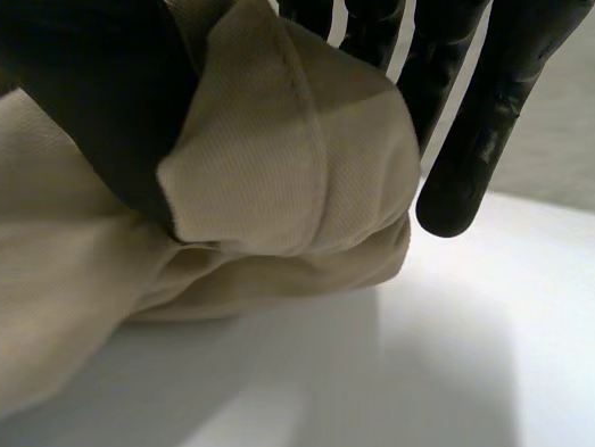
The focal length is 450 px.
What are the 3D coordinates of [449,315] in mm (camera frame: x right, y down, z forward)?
(77, 47, 225)

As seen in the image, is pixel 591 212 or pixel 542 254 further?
pixel 591 212

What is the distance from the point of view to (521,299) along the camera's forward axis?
25.1 cm

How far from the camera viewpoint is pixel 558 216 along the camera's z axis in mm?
454

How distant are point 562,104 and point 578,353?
1.229 feet

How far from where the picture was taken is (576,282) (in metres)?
0.286

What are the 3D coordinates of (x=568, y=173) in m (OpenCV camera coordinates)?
(0.309, -0.057, 0.501)

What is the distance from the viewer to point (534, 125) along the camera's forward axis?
0.502 meters

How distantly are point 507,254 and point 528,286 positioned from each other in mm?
53

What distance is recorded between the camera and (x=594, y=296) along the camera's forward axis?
269 mm

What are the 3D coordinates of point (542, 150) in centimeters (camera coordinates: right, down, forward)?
(28.1, -8.4, 50.6)

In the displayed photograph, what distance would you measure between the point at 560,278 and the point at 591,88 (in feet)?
0.968

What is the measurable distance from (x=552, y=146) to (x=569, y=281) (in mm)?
272

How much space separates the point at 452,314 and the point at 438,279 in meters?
0.038

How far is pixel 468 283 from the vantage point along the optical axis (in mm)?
261

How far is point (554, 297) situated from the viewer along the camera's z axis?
261mm

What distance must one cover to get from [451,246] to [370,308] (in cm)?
12.7

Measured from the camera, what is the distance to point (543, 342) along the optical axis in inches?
8.38

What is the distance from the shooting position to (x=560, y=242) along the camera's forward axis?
36.6 centimetres
